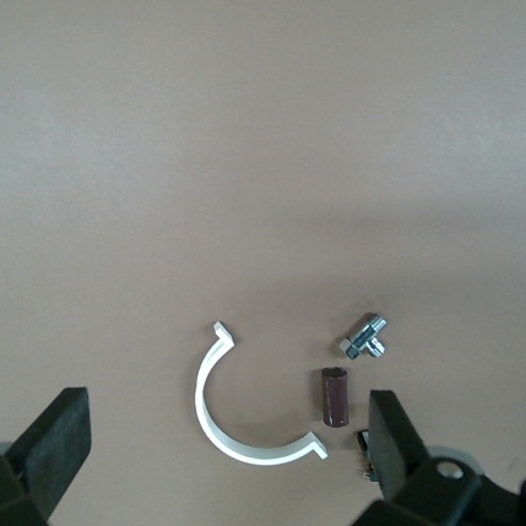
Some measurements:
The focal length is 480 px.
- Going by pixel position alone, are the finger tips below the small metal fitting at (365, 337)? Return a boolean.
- True.
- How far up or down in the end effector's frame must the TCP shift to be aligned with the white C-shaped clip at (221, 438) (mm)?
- It's 201 mm down.
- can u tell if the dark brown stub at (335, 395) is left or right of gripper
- Hmm, right.
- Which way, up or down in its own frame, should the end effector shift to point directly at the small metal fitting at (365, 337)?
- Move down.
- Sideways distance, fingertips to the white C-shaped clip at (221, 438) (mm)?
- Close to 33 mm left.
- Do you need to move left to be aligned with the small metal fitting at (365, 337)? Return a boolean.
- False
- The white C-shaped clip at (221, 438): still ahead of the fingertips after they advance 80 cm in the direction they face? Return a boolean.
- False
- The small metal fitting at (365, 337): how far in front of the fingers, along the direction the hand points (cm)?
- 36.8 cm from the fingertips.
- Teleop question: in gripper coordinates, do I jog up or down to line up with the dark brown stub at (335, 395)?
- Go down.
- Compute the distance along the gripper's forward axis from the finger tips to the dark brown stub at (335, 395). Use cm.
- 36.2 cm.
